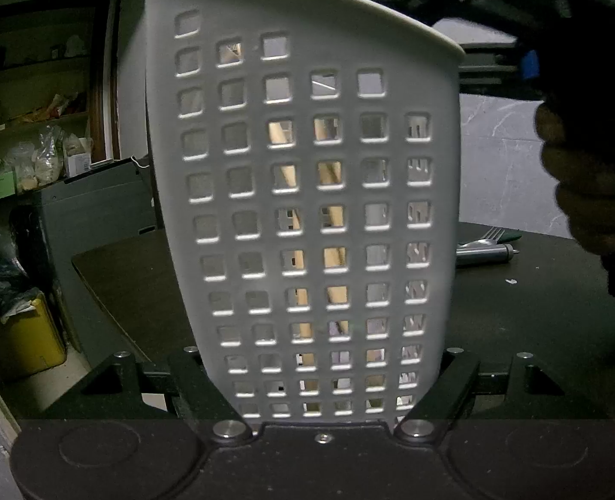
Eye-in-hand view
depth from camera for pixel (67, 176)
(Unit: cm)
It's 142.2 cm away.
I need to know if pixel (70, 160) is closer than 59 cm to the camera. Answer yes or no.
no
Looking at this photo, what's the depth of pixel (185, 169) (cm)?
It's roughly 7.0 cm from the lens.
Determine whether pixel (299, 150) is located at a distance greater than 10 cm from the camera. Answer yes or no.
no
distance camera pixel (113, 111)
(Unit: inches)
Close to 58.1 in.
